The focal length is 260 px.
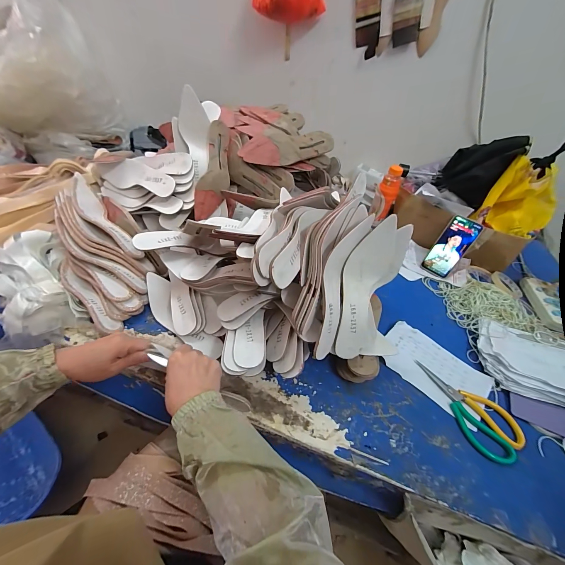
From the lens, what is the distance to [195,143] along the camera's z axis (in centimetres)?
60.1

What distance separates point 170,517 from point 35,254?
527 millimetres

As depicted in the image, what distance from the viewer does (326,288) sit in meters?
0.404

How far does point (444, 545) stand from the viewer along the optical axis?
41.9 centimetres

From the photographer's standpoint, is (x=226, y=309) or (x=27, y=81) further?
(x=27, y=81)

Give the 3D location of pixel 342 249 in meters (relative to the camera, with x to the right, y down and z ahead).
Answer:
(0.099, -0.056, 0.434)

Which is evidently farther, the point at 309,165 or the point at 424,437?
the point at 309,165

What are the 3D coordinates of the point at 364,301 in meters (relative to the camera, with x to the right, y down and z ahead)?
(0.138, 0.032, 0.441)

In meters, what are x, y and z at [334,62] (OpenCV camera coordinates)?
(0.168, -0.709, 0.839)

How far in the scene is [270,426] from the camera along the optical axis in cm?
42.2

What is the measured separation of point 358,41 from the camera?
31.11 inches

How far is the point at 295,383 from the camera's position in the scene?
0.479m

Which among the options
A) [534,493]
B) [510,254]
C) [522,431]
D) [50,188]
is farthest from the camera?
[510,254]

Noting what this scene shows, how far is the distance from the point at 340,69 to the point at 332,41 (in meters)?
0.075

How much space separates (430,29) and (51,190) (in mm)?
1061

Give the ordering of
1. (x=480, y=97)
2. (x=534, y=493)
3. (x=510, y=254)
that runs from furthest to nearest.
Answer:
(x=480, y=97) > (x=510, y=254) > (x=534, y=493)

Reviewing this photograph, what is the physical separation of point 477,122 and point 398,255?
0.704 meters

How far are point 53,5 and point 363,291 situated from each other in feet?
4.677

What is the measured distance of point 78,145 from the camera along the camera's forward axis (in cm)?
89.5

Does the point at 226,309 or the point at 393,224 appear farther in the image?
the point at 226,309

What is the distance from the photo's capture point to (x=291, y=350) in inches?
17.34

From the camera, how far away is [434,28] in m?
0.720

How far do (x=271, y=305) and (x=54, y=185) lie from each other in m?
0.576
